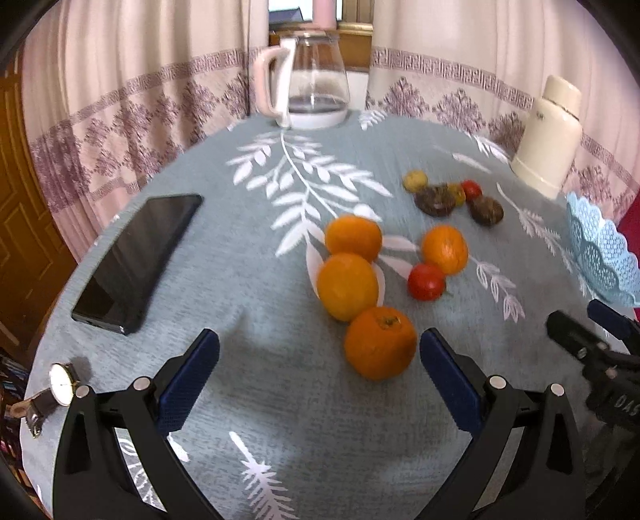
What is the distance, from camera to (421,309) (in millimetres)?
158

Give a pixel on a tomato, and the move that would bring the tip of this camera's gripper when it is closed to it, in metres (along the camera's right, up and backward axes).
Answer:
(426, 281), offset (0.073, 0.022, -0.022)

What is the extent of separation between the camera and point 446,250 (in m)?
0.161

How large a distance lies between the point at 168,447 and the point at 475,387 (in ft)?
0.306

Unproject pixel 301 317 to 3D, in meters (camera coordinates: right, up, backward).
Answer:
(-0.011, -0.034, -0.151)

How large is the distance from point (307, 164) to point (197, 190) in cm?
13.8

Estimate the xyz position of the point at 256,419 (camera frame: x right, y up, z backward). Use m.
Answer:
(-0.032, -0.082, -0.107)

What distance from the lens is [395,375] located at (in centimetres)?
11.1

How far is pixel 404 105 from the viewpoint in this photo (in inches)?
19.80

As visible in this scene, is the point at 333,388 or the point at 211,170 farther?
the point at 211,170

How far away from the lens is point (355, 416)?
0.110 metres

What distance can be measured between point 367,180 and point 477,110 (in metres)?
0.481

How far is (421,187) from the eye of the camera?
0.244 meters

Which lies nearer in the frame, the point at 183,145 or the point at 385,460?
the point at 385,460

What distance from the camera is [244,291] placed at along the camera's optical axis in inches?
6.36

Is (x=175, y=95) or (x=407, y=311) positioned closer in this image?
(x=407, y=311)

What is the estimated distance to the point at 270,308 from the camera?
15.4 centimetres

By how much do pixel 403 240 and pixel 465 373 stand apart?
149 millimetres
